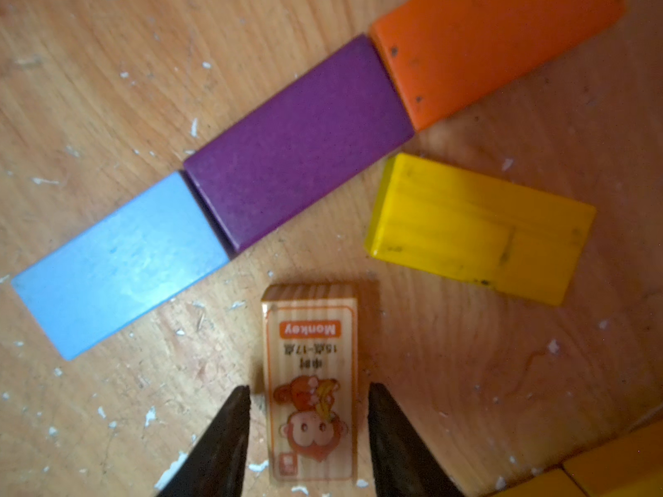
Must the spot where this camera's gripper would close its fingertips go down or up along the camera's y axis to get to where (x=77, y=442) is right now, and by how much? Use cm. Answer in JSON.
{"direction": "down", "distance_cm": 2.1}

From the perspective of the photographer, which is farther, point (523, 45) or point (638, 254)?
point (638, 254)

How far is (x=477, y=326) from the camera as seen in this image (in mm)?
103

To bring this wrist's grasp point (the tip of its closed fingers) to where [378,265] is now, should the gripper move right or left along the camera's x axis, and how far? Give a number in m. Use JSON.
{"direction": "right", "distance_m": 0.022}

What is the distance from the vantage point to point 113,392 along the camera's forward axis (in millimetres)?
98

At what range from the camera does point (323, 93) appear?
0.073m

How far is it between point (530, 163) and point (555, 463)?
0.342 ft

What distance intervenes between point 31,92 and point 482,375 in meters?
0.176

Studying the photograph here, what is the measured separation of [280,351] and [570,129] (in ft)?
0.369

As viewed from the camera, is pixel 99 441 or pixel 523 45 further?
pixel 99 441

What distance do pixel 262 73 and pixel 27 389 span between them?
13.7 centimetres

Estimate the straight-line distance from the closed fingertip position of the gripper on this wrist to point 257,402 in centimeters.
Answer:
2.3

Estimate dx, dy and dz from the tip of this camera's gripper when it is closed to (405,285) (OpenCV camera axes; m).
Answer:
(0.032, -0.037, 0.003)

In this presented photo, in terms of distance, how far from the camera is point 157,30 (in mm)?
80

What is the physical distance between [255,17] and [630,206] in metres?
0.133

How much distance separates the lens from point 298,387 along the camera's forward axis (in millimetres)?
85

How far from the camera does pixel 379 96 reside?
75 millimetres

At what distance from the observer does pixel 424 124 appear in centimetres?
7.8

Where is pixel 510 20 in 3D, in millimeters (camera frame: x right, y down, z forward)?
(46, -55, 75)

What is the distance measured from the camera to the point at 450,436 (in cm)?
10.9

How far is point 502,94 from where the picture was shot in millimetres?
91

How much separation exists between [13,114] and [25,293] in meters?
0.055

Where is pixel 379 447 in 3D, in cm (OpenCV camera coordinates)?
(1.4, 5.6, 8.7)

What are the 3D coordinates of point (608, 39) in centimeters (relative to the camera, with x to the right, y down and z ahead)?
(8.4, -6.0, 9.0)
